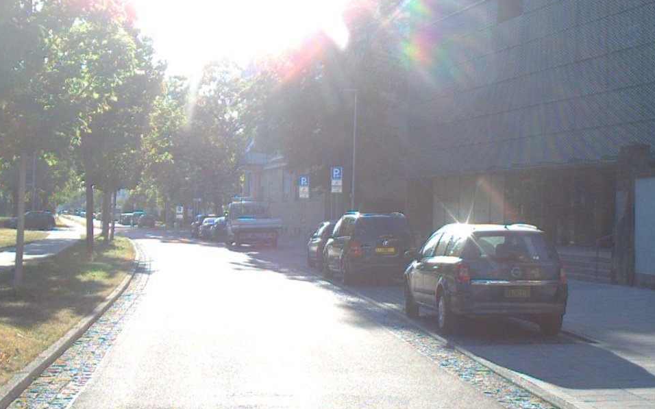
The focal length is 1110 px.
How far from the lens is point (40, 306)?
16.8 metres

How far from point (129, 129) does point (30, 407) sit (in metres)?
24.6

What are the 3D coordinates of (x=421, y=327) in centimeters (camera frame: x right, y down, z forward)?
(142, 177, 1682)

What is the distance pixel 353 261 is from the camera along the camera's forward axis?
84.3ft

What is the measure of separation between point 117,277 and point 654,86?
687 inches

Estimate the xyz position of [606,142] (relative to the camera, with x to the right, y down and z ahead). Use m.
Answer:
(8.92, -1.87, 35.88)

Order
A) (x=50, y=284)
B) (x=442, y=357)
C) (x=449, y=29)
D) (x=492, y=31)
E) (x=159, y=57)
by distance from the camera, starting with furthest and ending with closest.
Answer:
(x=449, y=29), (x=492, y=31), (x=159, y=57), (x=50, y=284), (x=442, y=357)

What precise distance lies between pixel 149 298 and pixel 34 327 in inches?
255

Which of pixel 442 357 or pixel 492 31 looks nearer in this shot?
pixel 442 357

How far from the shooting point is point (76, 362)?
11.8m

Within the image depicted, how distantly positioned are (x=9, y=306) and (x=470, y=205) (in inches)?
1318

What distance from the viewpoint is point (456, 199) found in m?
49.3

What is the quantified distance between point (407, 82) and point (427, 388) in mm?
47495

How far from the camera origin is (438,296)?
16.1 meters

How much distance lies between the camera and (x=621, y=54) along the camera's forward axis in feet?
116

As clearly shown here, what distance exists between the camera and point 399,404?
946 cm

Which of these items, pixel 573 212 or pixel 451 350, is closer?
pixel 451 350

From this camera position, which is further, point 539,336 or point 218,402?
point 539,336

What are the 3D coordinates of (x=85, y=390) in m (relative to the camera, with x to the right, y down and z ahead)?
(-2.23, 1.63, 10.05)

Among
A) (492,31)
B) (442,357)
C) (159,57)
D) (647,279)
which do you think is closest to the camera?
(442,357)

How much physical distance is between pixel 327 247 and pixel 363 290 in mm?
7783

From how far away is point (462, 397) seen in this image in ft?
33.4

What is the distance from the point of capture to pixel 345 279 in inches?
1033
